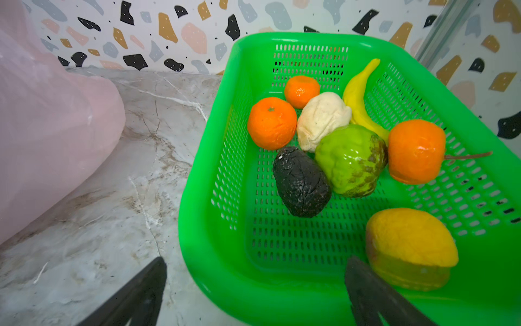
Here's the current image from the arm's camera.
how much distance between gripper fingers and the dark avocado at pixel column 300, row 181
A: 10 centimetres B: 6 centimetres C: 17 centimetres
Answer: A
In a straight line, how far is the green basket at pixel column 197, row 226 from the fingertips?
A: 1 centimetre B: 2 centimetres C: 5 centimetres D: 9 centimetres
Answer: C
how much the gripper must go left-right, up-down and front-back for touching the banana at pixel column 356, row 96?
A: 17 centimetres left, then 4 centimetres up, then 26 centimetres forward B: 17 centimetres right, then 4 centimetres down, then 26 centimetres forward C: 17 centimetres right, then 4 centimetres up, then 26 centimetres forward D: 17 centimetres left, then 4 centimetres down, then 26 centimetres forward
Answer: C
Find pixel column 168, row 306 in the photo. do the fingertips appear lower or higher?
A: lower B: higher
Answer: B
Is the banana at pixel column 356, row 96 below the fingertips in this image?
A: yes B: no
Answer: B
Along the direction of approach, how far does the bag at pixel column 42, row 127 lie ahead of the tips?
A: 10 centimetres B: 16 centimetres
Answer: A
